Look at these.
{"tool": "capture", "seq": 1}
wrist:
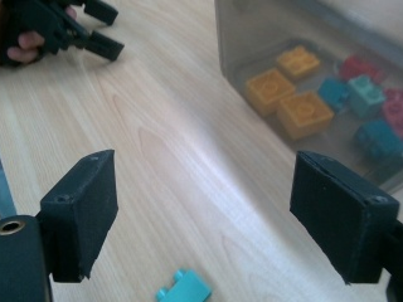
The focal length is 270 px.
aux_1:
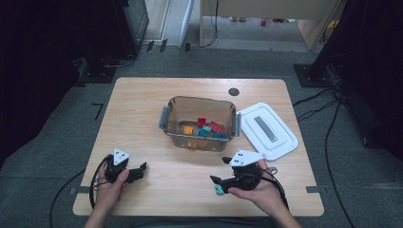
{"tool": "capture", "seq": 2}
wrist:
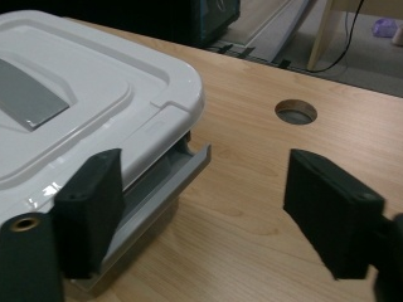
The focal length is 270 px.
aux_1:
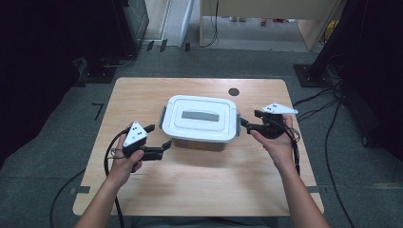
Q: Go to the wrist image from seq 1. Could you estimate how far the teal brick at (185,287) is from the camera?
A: 17.0 cm
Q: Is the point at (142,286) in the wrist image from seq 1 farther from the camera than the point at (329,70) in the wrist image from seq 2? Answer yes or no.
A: no
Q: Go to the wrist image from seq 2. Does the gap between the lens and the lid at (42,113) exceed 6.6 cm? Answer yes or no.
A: yes
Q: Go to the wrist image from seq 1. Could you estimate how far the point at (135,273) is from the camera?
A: 18.9 cm
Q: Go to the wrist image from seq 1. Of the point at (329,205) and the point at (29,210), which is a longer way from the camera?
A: the point at (29,210)
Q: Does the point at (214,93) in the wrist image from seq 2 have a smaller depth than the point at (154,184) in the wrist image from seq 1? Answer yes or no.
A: no
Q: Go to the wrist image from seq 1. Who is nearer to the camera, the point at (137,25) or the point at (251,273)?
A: the point at (251,273)
